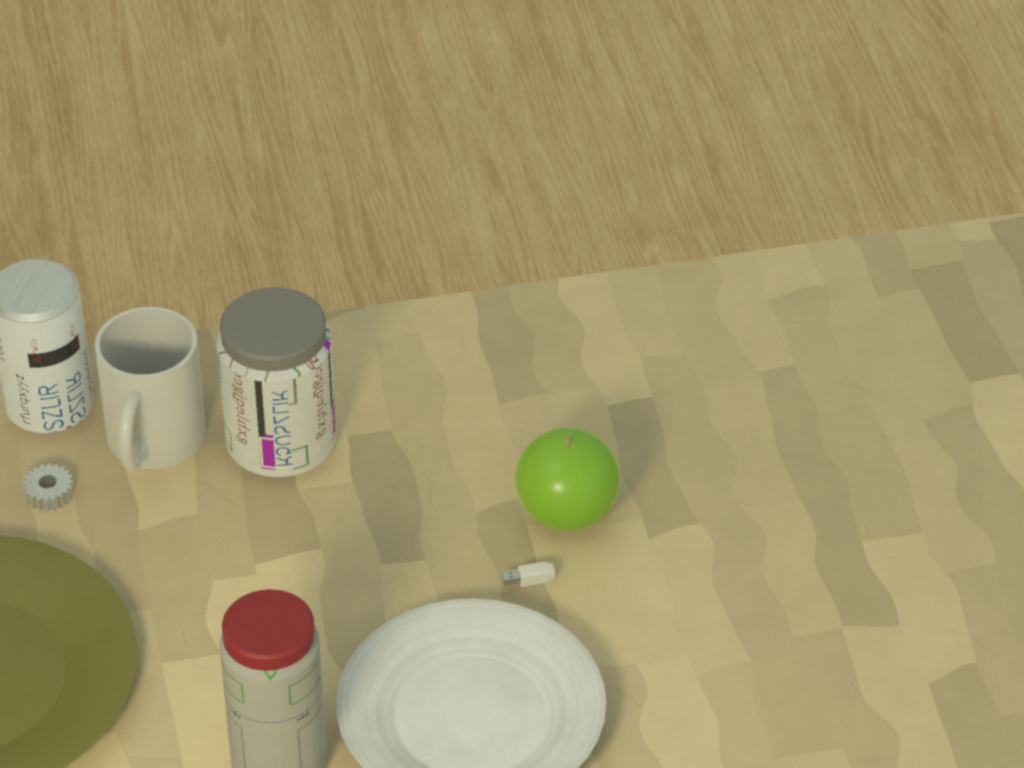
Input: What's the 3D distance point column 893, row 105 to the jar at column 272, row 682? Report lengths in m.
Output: Looks like 2.06 metres.
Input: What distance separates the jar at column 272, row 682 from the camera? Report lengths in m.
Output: Maybe 1.89 metres.
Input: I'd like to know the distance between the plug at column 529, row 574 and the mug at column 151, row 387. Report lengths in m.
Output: Somewhere around 0.30 metres.
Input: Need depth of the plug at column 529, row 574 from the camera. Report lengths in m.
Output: Roughly 2.10 metres from the viewpoint.
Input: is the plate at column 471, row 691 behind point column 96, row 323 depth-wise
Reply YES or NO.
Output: NO.
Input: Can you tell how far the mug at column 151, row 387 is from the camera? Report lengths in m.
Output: The depth is 2.13 metres.
